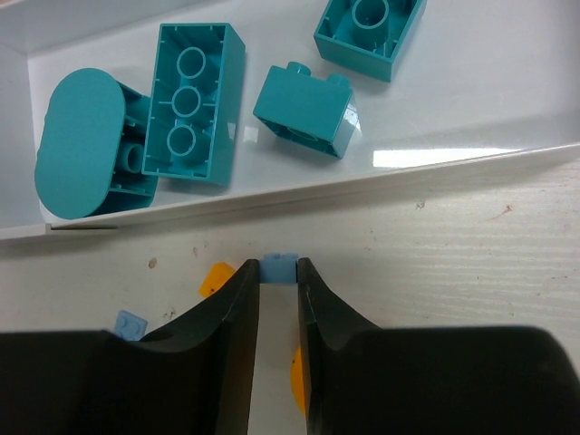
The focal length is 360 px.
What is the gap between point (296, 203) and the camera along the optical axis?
160 mm

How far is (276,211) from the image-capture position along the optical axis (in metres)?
0.162

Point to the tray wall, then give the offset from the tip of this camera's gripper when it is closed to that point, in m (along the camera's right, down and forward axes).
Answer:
(377, 180), offset (0.035, -0.033, -0.023)

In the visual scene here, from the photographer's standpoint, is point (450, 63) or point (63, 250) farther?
point (63, 250)

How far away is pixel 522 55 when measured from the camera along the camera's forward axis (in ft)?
0.447

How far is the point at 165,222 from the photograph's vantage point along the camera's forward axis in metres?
0.176

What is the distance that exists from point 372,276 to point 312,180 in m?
0.048

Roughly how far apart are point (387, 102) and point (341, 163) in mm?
31

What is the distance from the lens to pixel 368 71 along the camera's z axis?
143 millimetres

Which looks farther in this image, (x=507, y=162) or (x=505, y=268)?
(x=505, y=268)

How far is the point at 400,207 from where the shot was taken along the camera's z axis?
0.149m

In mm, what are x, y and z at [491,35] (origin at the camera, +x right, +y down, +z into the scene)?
(78, -72, 139)

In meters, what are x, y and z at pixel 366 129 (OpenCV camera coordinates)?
(0.031, -0.038, 0.150)

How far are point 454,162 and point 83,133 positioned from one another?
0.141 m

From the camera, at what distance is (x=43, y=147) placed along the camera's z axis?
0.492 ft

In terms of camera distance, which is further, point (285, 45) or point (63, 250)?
point (63, 250)

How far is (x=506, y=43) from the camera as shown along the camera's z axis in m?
0.138

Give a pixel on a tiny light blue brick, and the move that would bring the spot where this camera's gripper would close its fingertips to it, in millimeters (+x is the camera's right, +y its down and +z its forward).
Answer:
(279, 266), offset (0, -1, -10)

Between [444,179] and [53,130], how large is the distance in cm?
16.3
